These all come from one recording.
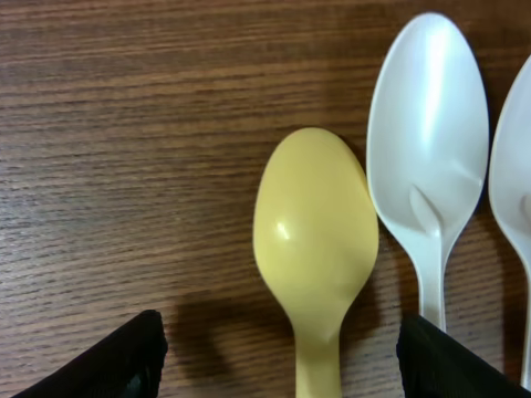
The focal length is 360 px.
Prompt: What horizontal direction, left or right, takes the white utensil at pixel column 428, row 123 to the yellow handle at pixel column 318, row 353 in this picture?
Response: left

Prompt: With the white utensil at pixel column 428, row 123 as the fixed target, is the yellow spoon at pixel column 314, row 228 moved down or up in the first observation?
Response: up

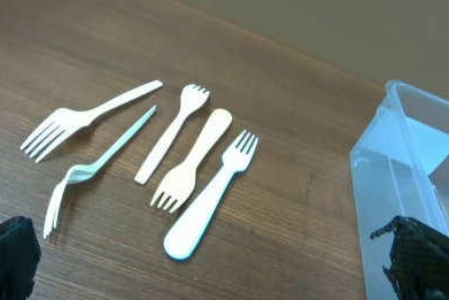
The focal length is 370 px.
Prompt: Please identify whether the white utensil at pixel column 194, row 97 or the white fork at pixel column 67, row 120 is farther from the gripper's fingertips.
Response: white utensil

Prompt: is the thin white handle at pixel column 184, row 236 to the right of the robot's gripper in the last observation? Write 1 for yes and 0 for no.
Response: 0

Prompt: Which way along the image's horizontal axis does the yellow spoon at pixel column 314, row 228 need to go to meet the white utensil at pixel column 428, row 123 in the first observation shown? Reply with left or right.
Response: right

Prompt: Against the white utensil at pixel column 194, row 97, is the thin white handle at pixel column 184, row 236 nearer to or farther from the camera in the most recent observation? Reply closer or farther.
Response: closer

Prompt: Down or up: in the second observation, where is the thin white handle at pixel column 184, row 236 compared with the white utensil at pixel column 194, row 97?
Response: down

